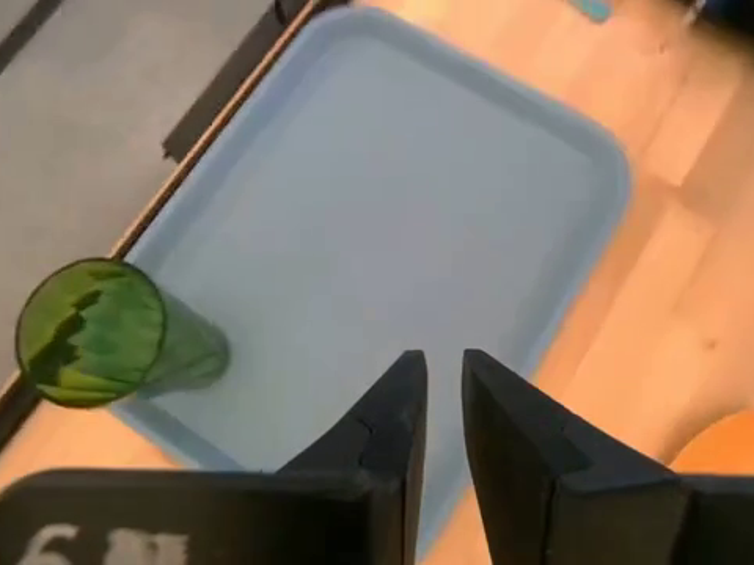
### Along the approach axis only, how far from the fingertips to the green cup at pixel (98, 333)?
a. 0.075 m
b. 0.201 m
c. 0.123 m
b

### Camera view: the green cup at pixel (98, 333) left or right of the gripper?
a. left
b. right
a

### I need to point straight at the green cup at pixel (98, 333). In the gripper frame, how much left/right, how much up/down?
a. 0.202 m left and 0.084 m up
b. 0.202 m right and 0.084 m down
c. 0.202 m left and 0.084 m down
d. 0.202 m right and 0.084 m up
c

